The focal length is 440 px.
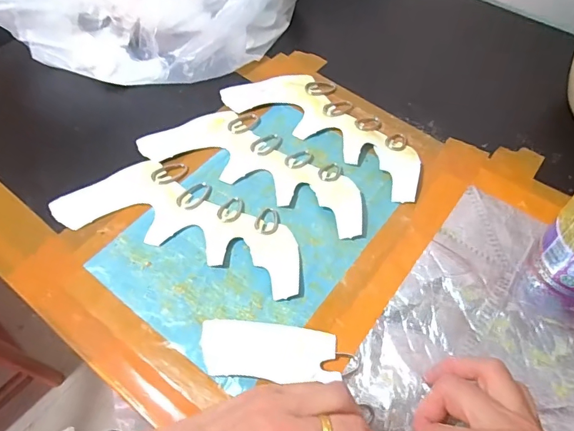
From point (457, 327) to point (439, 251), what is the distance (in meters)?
0.062

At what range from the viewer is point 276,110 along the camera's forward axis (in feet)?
1.468

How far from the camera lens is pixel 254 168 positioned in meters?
0.409

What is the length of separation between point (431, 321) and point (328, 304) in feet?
0.258

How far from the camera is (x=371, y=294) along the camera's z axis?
13.27 inches

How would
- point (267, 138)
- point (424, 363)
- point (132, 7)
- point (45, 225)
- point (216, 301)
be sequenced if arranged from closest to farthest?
point (424, 363)
point (216, 301)
point (45, 225)
point (267, 138)
point (132, 7)

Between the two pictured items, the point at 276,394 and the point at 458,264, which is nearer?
the point at 276,394

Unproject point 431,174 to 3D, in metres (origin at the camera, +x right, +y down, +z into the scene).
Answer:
(0.133, -0.038, 0.397)

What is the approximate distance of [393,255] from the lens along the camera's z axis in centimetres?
35.5

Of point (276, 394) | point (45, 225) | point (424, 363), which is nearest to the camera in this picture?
point (276, 394)

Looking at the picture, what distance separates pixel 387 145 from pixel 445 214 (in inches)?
3.40

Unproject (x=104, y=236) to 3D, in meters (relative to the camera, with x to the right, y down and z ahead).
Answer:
(-0.149, 0.018, 0.376)

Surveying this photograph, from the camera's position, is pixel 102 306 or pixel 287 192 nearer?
pixel 102 306

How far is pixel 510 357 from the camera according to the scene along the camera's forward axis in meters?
0.312

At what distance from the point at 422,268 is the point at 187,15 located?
356mm

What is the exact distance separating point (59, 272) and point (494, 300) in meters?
0.338

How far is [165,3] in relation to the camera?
0.472 metres

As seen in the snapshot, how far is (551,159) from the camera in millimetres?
403

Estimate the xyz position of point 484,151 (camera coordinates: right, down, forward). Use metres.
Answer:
(0.191, -0.062, 0.414)

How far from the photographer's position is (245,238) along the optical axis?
368mm

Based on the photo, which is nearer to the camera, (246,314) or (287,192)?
(246,314)

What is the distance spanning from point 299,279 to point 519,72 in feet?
1.163

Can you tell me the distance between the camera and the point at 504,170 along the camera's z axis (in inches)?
15.71
